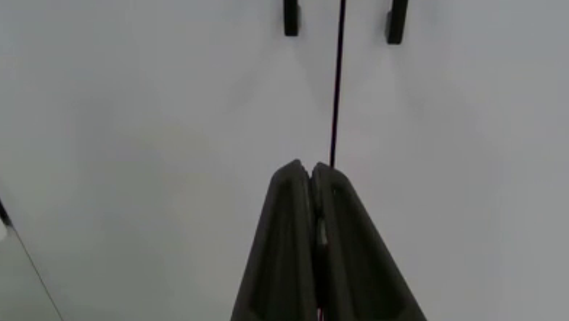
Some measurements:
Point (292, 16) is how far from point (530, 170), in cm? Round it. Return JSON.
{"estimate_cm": 26}
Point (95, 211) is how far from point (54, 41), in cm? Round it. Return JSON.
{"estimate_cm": 20}
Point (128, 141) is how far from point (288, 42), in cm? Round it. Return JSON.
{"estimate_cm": 19}
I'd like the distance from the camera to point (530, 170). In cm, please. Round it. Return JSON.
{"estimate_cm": 43}
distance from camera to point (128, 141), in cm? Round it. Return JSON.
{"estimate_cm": 46}
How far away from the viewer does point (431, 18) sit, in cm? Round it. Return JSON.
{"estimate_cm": 36}
